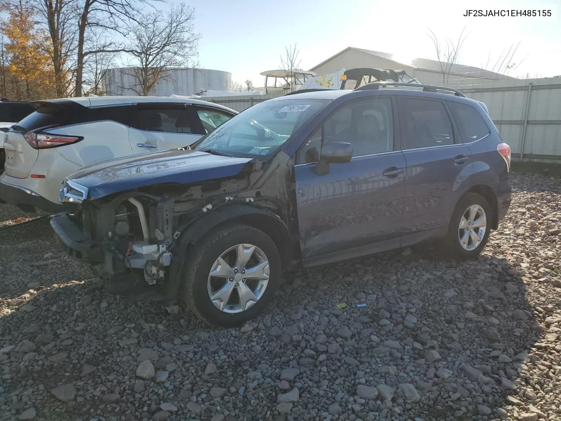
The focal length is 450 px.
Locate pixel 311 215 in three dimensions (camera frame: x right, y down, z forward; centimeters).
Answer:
(26, 5, 374)

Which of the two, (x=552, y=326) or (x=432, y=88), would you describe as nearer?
(x=552, y=326)

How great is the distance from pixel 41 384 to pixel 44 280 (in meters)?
1.88

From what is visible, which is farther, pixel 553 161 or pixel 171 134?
pixel 553 161

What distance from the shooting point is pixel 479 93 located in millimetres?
13227

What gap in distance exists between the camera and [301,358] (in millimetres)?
3121

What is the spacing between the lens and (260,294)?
11.6 feet

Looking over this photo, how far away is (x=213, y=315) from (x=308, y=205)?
117cm

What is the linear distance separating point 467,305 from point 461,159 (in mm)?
1615

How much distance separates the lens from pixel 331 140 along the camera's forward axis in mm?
3904

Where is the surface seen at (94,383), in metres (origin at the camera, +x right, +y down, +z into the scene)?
(-1.18, 1.09, 2.82)

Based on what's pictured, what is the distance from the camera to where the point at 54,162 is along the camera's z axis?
17.1 feet

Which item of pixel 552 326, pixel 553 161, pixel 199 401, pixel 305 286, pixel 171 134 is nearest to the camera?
pixel 199 401

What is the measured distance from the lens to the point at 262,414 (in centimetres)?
258

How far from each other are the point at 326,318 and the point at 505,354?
1.32 metres

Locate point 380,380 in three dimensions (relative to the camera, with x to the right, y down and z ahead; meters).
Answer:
(0.64, 1.09, 2.86)

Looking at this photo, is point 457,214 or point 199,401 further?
point 457,214

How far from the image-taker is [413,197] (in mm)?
4359

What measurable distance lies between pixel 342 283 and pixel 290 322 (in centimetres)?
93

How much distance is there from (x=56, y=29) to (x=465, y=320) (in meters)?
21.8

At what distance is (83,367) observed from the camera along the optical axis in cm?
299

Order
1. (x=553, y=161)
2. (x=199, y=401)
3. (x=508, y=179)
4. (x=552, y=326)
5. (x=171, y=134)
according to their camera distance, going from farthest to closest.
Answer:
(x=553, y=161) > (x=171, y=134) > (x=508, y=179) > (x=552, y=326) > (x=199, y=401)

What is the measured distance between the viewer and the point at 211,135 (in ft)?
15.3
